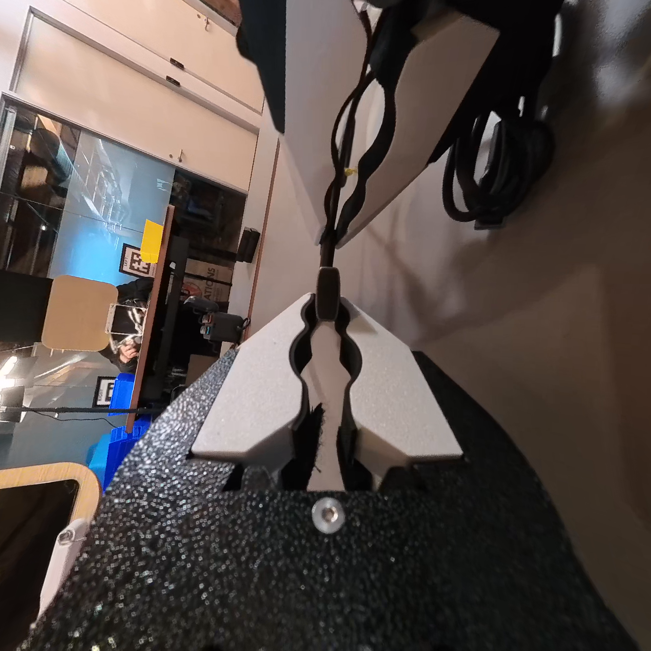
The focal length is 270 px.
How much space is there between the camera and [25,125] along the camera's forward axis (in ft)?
9.165

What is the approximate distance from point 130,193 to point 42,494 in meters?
4.004

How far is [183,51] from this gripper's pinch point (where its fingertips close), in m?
5.173

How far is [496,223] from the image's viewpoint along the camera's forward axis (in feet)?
0.407

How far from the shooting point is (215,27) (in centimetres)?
371.1

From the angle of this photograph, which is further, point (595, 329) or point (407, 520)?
point (595, 329)

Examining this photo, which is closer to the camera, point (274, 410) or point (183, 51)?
point (274, 410)

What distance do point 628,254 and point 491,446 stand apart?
84 millimetres

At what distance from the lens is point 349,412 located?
0.241 ft

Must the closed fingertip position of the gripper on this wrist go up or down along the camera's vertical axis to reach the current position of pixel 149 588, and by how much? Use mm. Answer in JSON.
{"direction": "down", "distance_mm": 55}

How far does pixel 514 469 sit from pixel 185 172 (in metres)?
4.468

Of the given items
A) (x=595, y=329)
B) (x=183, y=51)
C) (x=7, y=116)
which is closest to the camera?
(x=595, y=329)

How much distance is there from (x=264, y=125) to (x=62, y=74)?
420.3 centimetres

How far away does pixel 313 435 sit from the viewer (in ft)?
0.747

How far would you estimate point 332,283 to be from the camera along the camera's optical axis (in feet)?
0.347

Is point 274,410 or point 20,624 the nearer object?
point 274,410

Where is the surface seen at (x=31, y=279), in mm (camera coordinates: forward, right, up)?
(1156, -1246, 194)

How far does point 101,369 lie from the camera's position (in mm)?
3190

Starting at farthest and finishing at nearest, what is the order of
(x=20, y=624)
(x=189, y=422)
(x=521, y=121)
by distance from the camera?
(x=20, y=624) > (x=521, y=121) > (x=189, y=422)

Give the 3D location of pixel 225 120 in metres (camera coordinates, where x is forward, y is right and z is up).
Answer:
(3.820, -1.396, 2.866)

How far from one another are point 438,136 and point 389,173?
0.021 metres

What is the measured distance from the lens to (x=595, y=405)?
9.1 centimetres

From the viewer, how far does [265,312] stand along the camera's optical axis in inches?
15.17

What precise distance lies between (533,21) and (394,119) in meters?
0.044

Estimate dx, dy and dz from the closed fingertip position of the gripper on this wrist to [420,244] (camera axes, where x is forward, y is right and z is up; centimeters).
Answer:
(1.6, 5.8, 3.4)

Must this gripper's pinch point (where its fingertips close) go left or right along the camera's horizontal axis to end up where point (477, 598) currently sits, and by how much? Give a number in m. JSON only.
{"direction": "right", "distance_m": 0.023}

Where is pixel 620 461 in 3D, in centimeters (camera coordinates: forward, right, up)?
(8.5, 9.2, -4.2)
